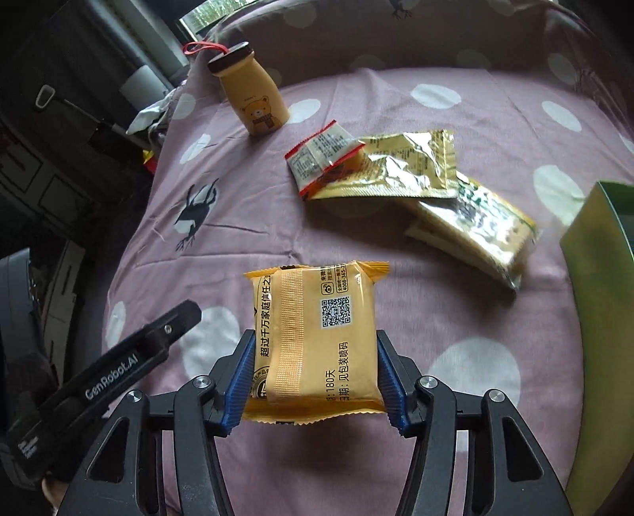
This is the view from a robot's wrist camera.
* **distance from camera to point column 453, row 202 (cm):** 13.5
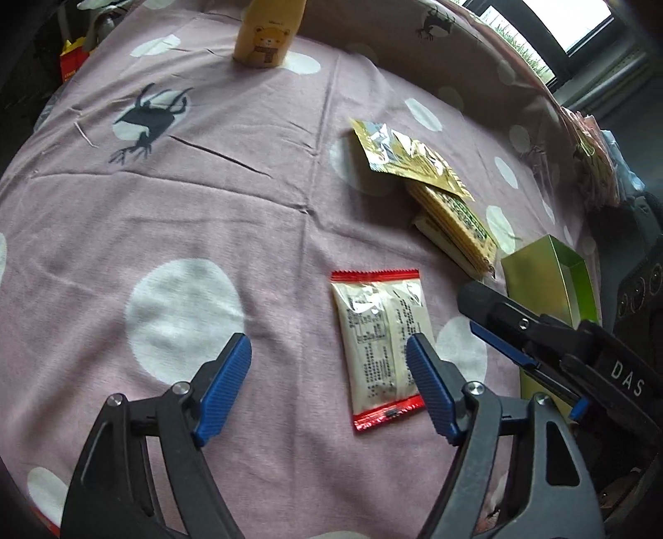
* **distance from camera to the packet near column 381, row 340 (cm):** 14.5
